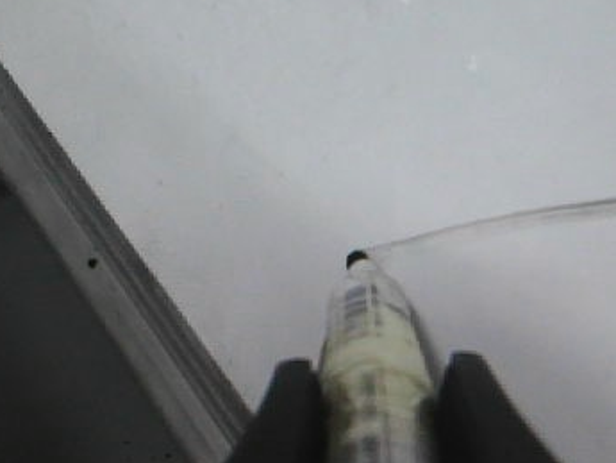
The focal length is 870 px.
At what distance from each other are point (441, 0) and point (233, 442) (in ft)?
0.358

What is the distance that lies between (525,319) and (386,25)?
7.0 centimetres

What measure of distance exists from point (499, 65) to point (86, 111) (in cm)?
12.2

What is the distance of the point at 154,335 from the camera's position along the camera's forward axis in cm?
22.2

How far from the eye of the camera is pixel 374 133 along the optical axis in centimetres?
18.9

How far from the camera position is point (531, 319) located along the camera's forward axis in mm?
167

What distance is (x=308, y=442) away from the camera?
94 mm

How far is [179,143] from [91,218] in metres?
0.035

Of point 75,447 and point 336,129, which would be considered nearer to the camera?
point 336,129

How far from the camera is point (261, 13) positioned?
0.208 m

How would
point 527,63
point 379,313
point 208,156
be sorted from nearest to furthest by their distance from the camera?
point 379,313 → point 527,63 → point 208,156

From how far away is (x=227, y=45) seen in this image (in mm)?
215

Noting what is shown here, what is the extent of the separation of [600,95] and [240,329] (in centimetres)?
10.0

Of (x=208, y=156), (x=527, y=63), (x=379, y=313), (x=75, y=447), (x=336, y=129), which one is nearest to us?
(x=379, y=313)

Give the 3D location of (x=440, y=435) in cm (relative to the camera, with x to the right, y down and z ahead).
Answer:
(1.5, 2.3, 10.1)

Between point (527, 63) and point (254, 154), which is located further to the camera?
point (254, 154)

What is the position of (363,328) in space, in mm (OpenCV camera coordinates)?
(8, 14, 124)

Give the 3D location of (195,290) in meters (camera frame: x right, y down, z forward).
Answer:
(-0.027, 0.014, 0.219)

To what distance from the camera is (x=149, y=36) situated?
231 millimetres

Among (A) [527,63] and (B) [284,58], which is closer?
(A) [527,63]

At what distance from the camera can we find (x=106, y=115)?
240mm

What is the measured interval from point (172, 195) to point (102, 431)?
3.219 ft

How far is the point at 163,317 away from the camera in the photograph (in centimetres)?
22.2
